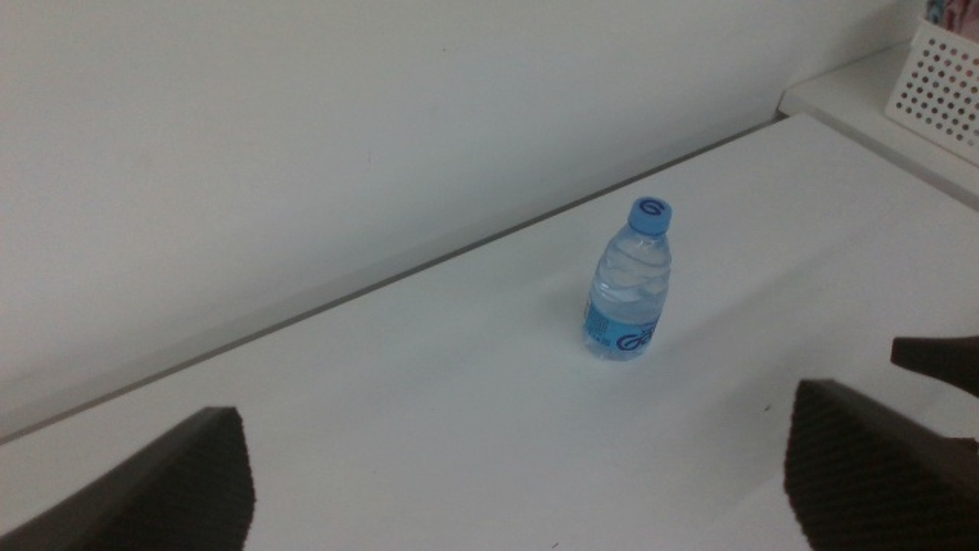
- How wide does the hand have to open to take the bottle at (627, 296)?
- ~60 mm
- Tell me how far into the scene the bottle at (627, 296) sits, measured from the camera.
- ~576 mm
